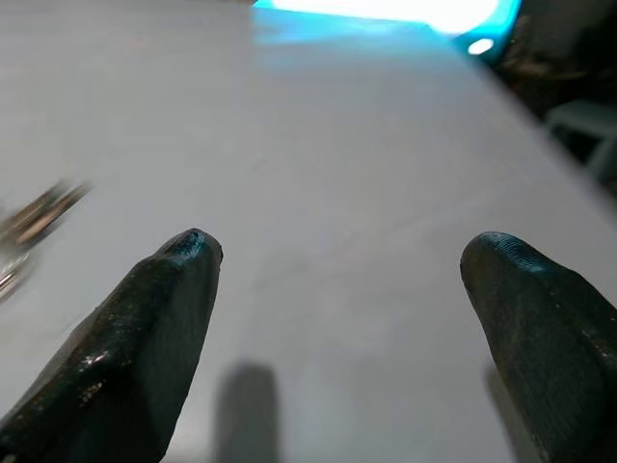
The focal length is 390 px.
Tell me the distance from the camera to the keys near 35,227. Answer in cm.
Somewhere near 16.4 cm.
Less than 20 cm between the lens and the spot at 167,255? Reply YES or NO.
YES
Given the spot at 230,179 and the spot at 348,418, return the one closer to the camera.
The spot at 348,418, it seems.
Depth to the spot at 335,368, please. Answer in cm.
Maybe 12.1 cm.
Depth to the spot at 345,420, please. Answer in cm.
It's roughly 11.0 cm from the lens.
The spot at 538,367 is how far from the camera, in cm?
I'd estimate 7.2 cm.
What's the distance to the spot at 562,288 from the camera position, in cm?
Roughly 6.9 cm from the viewpoint.
